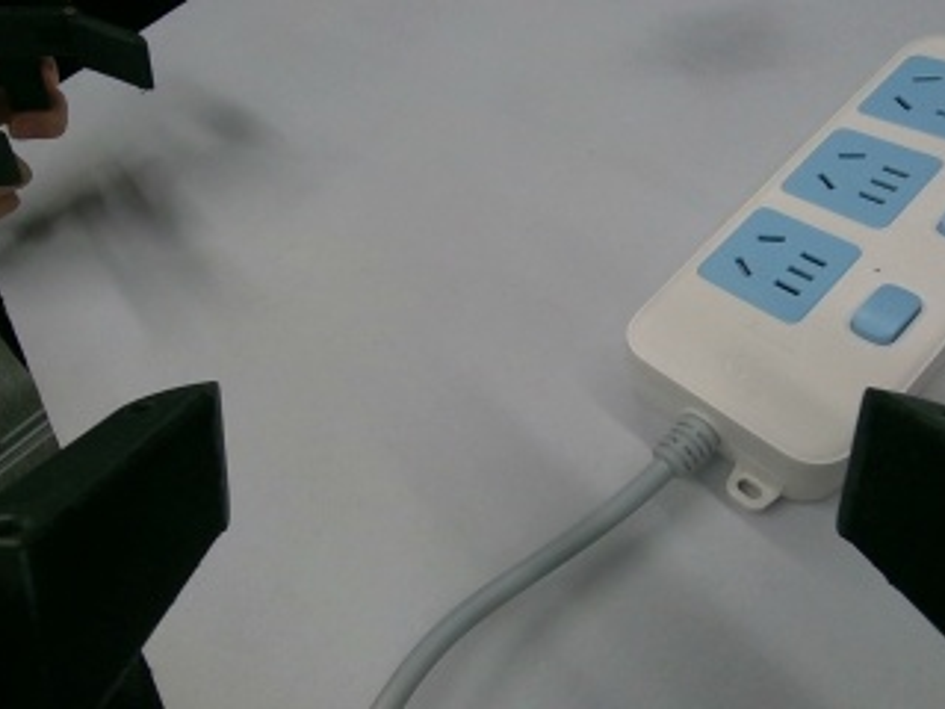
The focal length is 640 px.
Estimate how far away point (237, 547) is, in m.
0.227
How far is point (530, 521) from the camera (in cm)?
20.0
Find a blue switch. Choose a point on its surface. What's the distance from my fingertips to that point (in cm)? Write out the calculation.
Where the fingertips would meet: pixel (516, 391), depth ≈ 11.2 cm
Blue switch: pixel (890, 308), depth ≈ 17.1 cm
Ahead = object depth - fingertip depth = 17.1 - 11.2 = 5.9 cm
Right of the fingertips ≈ 10.5 cm
Down from the fingertips ≈ -1.9 cm
Total distance = √(ahead² + right² + down²) = √(5.9² + 10.5² + (-1.9)²) = 12.2 cm
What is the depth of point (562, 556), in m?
0.179
